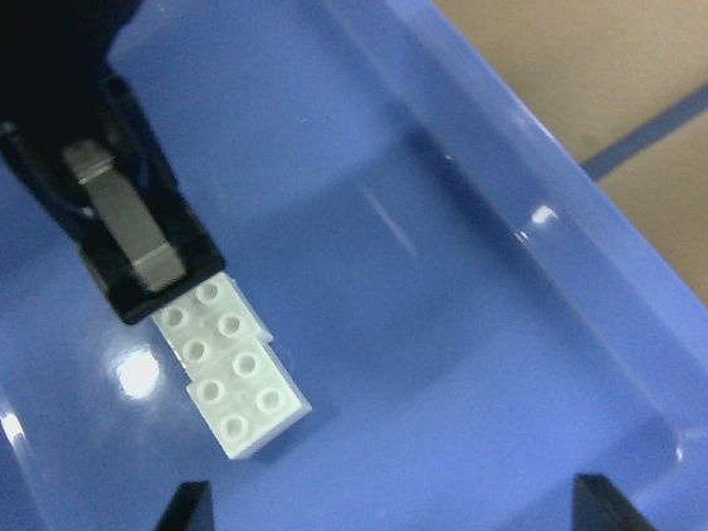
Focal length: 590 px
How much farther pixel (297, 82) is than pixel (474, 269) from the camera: 3.6 cm.
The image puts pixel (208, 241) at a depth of 13.6 cm.
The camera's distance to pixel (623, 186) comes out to 23.9 cm.
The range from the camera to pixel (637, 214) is 23.5 cm.
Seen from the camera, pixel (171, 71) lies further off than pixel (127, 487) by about 5.5 cm.
